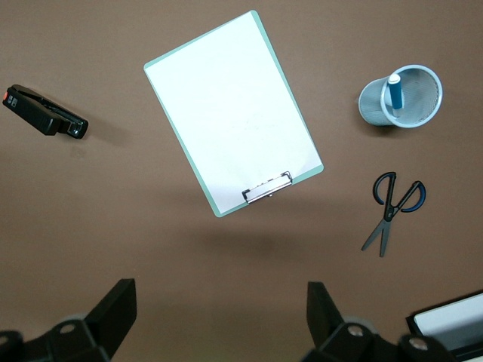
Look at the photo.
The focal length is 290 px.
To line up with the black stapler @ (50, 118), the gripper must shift left.
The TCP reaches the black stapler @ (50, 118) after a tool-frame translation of 28.5 centimeters left, 12.5 centimeters up and 30.5 centimeters forward.
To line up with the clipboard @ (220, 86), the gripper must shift left.
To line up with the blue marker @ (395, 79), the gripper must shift right.
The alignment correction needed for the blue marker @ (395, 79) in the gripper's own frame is 22.5 centimeters right and 17.4 centimeters up.
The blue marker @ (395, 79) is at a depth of 40.5 centimeters.
